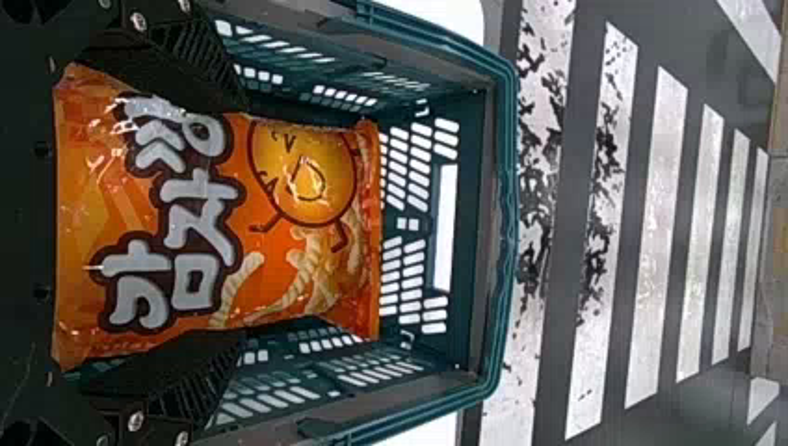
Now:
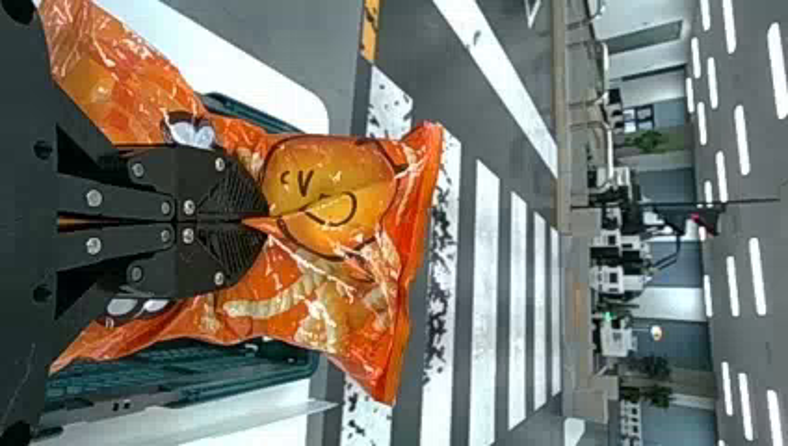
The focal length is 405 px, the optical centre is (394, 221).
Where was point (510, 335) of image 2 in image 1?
[686, 279]
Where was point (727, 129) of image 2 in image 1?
out of view
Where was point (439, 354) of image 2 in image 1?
[596, 295]
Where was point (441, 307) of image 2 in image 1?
[601, 245]
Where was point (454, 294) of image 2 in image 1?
[618, 230]
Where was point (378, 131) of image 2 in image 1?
[533, 41]
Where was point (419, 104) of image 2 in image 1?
[583, 3]
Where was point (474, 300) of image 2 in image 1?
[643, 237]
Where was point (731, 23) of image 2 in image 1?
out of view
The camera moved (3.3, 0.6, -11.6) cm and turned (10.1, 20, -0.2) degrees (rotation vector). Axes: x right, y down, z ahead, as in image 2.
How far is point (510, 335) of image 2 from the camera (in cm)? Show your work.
Match in image 1: (686, 279)
Lens distortion: small
Without the rotation = (686, 279) rotated by (-10.1, -20, 0.2) degrees = (515, 340)
Disparity in x = 515 - 510 = 5 px, too small to triangulate
Depth by eye ≈ 377.5 cm
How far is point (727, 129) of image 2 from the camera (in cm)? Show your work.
Match in image 1: out of view, so can't triangulate
Depth by eye ≈ 805.5 cm
